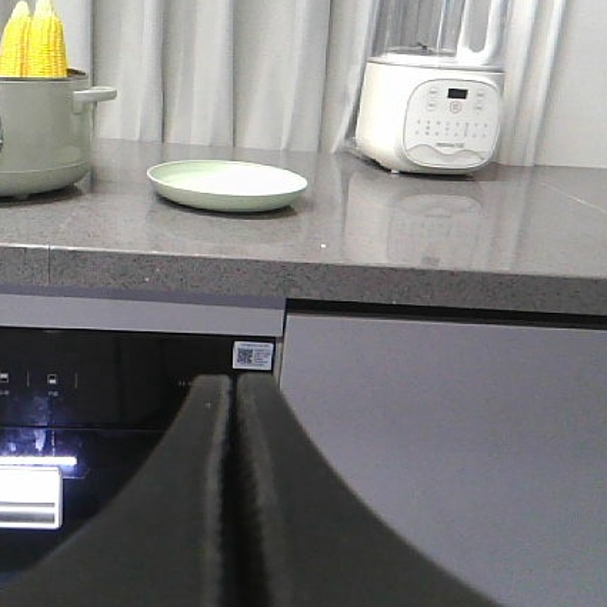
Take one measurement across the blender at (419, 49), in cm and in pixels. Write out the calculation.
Real span ≈ 21.3 cm
Edge pixels: (370, 44), (501, 58)
Span in pixels = sqrt((501 - 370)^2 + (58 - 44)^2) = 132 px
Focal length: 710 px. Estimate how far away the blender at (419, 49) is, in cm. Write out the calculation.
Depth = focal length * real span / span in pixels = 710 * 21.3 / 132 = 114.6 cm
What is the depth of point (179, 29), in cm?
122.0
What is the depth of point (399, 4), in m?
1.171
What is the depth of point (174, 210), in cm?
80.4
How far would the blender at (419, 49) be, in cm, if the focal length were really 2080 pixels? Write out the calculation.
Depth = focal length * real span / span in pixels = 2080 * 21.3 / 132 = 335.6 cm
